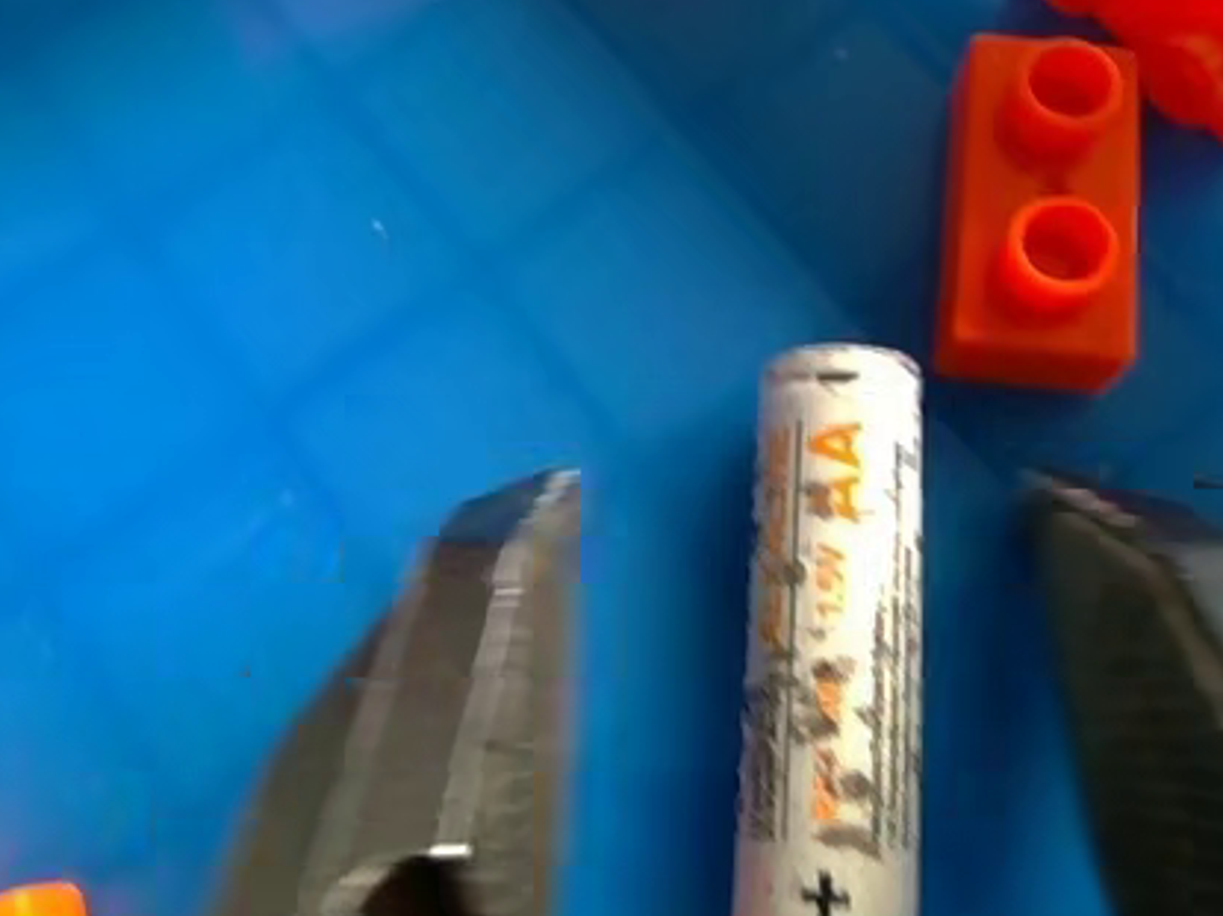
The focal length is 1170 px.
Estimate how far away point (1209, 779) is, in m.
0.067
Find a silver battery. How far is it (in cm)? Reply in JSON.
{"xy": [835, 652], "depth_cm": 9.4}
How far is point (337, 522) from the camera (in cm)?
11.5
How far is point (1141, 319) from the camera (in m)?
0.116
